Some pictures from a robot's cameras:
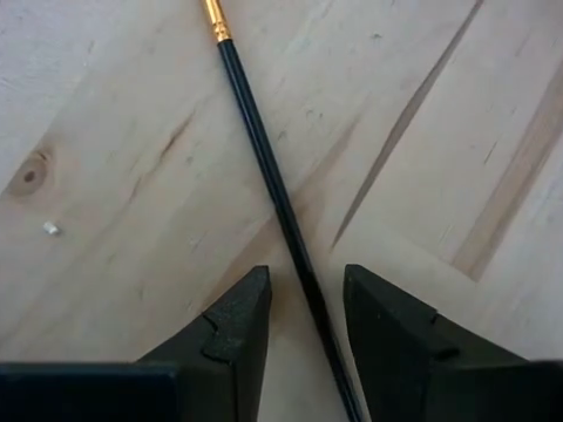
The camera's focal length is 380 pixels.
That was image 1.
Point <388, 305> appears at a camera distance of 7.9 cm.
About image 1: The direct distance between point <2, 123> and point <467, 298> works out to 13.4 cm.
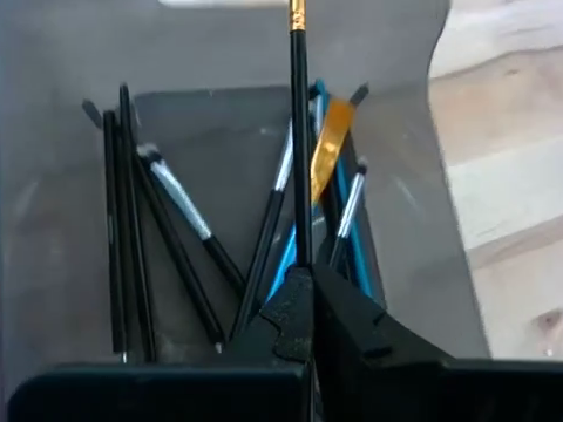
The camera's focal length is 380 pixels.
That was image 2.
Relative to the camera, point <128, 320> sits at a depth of 15.8 cm.
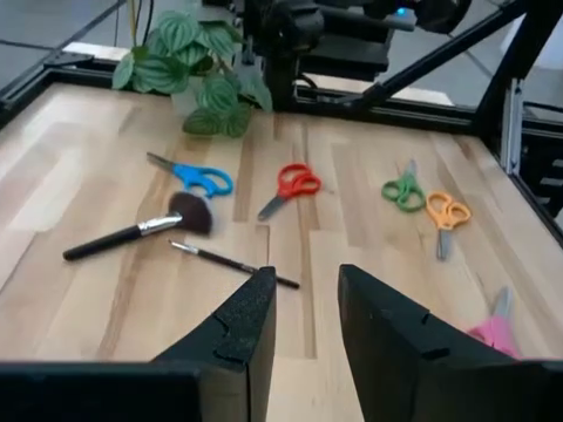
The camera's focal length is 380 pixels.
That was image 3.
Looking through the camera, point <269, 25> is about 53.8 cm away.
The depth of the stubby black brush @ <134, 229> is 37.7 cm.
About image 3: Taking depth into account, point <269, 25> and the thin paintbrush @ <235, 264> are 35.7 cm apart.
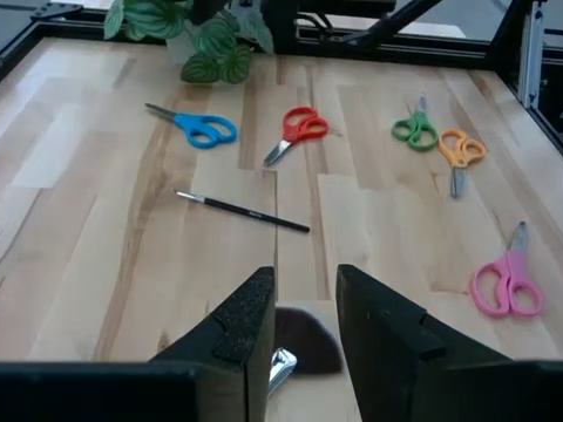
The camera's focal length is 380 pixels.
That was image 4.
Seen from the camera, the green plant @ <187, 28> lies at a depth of 47.3 cm.
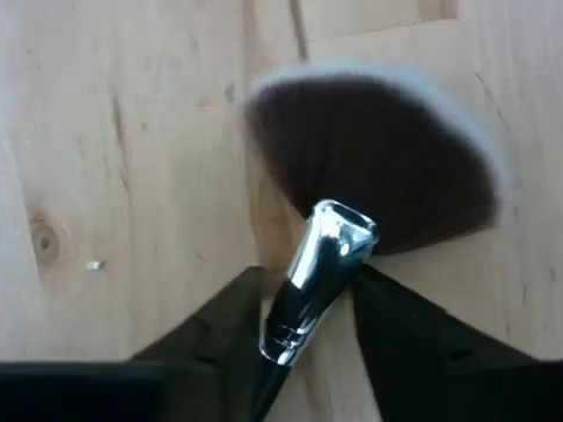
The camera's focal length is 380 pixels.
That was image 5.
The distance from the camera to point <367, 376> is 10.0 cm.
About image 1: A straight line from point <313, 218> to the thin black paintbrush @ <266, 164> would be 1.9 cm long.
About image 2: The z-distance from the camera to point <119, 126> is 17.4 cm.
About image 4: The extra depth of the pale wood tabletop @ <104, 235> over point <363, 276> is 23.5 cm.
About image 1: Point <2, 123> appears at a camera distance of 9.9 cm.
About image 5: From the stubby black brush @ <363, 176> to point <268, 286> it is 3.7 cm.
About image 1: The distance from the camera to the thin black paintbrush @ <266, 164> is 10.1 cm.
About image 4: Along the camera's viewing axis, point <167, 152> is 41.5 cm out.
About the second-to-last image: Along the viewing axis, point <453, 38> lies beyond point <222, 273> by 33.6 cm.
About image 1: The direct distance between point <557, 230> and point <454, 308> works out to 3.8 cm.
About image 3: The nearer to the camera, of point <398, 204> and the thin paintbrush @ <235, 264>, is the thin paintbrush @ <235, 264>.
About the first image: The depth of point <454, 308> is 10.5 cm.
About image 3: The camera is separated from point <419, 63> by 59.1 cm.
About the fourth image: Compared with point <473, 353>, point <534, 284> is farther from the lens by 28.1 cm.
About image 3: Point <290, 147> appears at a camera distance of 55.6 cm.
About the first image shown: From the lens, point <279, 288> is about 10.2 cm away.
